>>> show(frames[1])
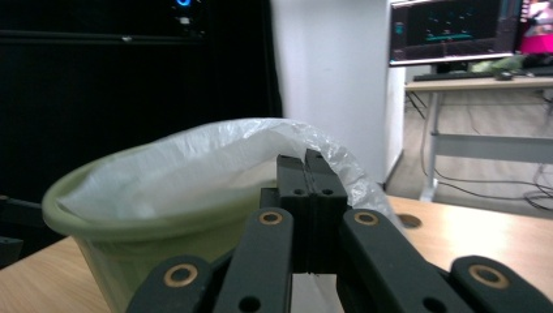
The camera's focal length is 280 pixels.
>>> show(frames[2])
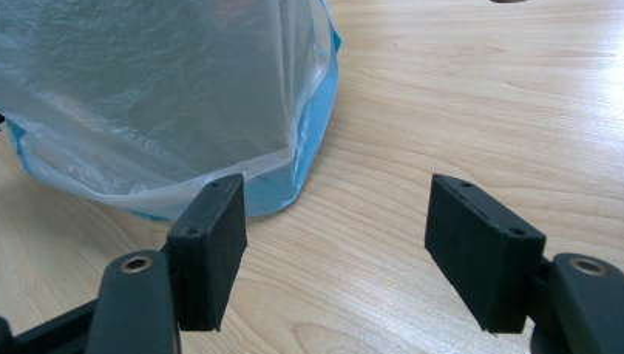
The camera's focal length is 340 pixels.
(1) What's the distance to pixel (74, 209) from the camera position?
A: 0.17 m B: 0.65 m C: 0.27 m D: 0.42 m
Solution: C
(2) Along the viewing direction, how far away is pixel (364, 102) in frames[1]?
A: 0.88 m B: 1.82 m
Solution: B
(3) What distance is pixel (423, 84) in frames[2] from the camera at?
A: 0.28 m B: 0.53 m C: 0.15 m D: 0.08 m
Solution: A
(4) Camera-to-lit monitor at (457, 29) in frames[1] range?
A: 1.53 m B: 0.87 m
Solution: A
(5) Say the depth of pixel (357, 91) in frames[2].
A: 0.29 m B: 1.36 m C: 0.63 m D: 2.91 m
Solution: A
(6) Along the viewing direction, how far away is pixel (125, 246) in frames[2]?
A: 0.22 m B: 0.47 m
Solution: A
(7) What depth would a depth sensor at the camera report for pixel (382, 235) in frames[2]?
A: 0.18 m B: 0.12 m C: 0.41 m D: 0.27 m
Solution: A
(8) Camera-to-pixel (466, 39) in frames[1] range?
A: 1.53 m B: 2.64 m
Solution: A
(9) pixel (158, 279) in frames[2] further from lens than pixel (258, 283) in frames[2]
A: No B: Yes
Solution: A
